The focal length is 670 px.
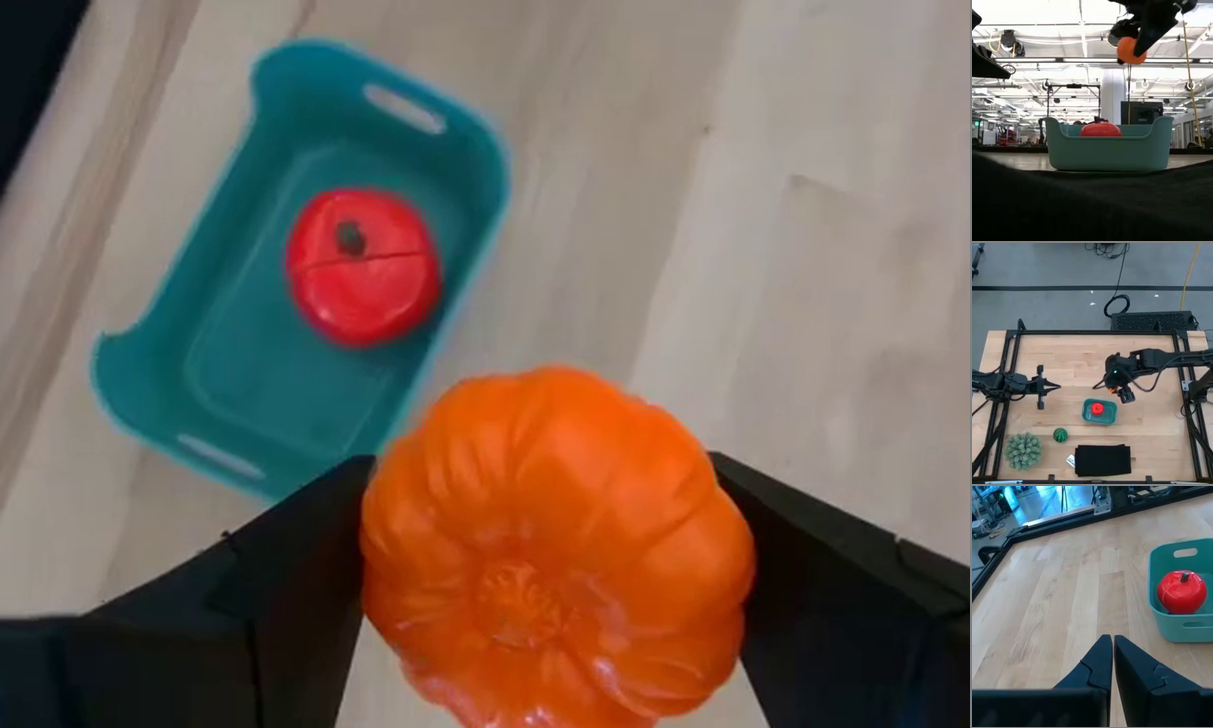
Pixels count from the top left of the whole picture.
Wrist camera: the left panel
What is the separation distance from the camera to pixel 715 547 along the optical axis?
0.08 meters

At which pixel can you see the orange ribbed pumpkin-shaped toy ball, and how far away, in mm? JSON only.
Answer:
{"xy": [553, 547], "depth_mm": 84}

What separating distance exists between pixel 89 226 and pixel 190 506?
0.443 ft

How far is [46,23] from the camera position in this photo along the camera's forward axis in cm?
29.0

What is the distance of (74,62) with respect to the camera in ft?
0.98

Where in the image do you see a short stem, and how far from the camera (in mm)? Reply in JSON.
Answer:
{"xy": [351, 234], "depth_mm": 258}

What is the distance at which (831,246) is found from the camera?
0.34m

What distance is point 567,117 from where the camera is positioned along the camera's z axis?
332 mm

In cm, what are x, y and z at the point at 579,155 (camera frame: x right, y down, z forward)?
(4.6, -10.4, 33.1)

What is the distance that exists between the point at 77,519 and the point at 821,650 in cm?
30.2

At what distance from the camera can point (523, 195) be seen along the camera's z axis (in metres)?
0.33

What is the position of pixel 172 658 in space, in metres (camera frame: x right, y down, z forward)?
(-0.022, 0.020, 0.045)

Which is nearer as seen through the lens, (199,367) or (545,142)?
(199,367)

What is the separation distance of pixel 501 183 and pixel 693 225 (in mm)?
127

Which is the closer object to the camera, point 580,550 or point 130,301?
point 580,550

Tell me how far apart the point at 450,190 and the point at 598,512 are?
22.7 cm

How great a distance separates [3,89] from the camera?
284 mm

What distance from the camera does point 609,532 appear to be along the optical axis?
82mm

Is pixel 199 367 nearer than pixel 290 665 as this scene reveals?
No
